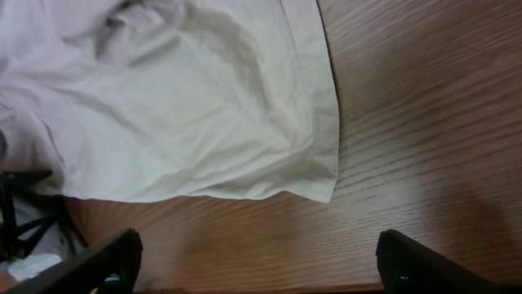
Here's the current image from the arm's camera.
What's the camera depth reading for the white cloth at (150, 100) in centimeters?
32
